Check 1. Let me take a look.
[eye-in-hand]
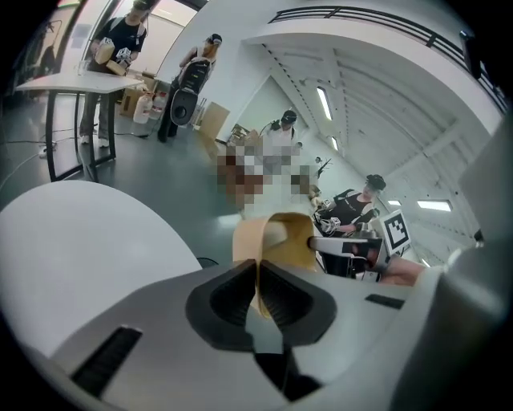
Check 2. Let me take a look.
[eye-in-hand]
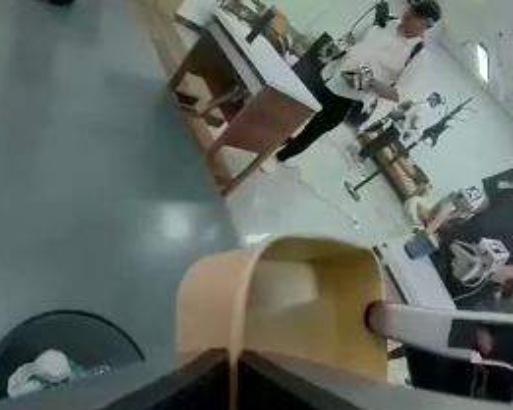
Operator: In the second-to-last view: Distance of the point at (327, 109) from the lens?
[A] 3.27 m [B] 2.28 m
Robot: [B]
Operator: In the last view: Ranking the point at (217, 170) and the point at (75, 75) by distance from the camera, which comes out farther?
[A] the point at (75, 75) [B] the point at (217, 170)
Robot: [B]
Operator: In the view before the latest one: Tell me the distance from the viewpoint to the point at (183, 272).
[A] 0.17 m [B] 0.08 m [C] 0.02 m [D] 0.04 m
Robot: [A]
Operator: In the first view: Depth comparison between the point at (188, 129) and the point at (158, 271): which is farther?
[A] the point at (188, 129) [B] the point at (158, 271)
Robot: [A]
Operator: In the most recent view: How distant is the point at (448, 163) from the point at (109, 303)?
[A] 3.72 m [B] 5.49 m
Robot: [B]
